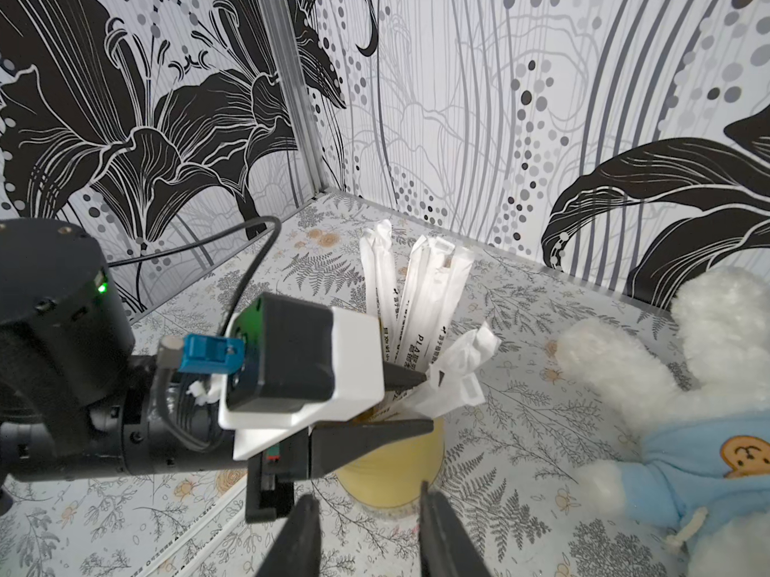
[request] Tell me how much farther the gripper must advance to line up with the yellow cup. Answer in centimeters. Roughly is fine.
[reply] 14
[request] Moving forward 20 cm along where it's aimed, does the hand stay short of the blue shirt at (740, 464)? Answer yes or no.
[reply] no
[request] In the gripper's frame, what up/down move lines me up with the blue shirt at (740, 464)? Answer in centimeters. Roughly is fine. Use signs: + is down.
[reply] 13
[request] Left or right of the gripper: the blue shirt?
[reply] right
